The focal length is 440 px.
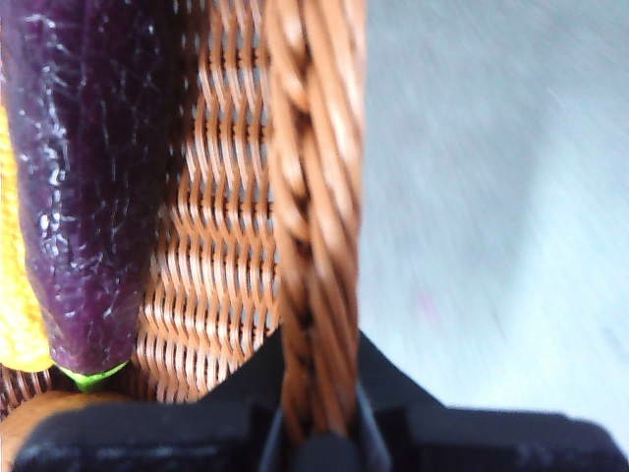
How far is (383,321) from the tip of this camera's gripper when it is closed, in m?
0.11

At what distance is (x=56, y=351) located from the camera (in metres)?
0.17

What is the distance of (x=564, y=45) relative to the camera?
196mm

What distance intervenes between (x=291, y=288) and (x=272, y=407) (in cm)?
2.0

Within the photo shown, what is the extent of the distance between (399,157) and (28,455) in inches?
7.59

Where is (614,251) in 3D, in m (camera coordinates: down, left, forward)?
(0.008, -0.136, 0.207)

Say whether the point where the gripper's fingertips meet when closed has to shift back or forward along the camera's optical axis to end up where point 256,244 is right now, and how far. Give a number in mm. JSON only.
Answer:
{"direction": "forward", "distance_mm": 35}

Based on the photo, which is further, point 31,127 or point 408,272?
point 408,272

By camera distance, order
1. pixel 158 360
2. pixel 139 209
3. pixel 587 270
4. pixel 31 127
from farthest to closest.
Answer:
pixel 587 270
pixel 158 360
pixel 139 209
pixel 31 127

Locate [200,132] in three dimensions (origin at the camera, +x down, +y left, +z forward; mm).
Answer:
(-38, 46, 166)

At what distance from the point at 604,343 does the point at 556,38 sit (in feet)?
0.47

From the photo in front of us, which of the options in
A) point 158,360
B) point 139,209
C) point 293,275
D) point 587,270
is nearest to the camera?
point 293,275

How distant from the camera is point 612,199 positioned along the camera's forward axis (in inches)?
8.00

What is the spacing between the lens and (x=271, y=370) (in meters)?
0.09

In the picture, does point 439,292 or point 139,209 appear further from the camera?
point 439,292

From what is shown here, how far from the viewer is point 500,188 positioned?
21.3cm

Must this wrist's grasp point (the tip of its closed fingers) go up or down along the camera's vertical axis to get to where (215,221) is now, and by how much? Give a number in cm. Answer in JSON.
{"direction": "up", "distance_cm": 3.1}

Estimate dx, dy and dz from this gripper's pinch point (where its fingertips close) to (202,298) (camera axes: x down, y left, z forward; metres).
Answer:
(0.000, 0.048, 0.045)

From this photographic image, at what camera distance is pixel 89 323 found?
0.540ft

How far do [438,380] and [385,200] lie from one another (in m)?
0.10

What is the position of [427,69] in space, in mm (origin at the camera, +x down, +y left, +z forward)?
(-78, -49, 209)

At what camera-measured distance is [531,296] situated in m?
0.22

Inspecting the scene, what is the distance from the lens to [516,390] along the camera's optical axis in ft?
0.76

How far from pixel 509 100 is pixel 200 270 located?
157 millimetres

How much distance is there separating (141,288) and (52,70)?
8.5 centimetres

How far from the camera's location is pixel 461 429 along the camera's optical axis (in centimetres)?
5.5

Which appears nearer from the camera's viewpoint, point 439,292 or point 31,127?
point 31,127
